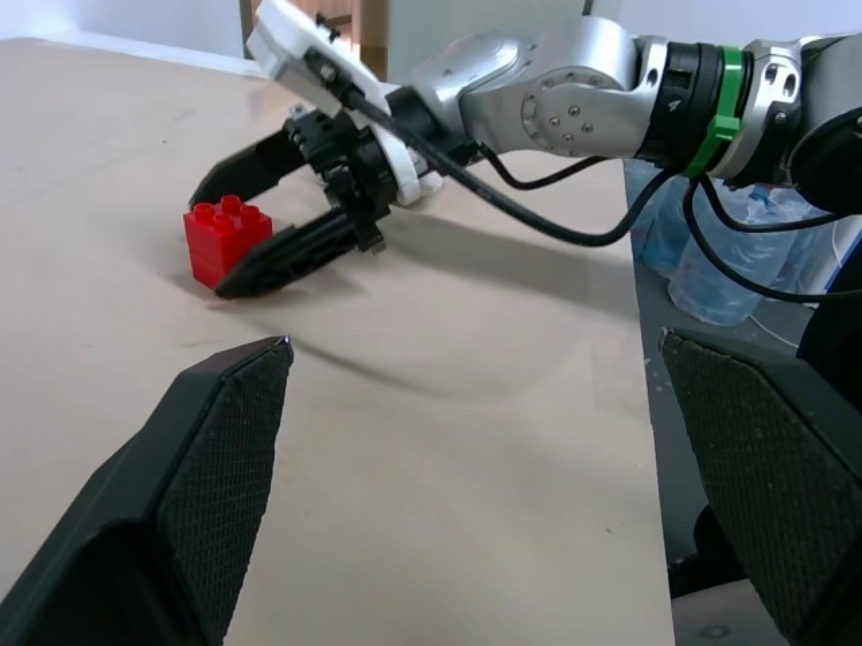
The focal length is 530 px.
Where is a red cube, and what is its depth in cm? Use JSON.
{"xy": [226, 242], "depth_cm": 24.3}
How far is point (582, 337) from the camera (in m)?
0.279
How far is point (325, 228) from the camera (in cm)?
25.2
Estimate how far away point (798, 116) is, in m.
0.241
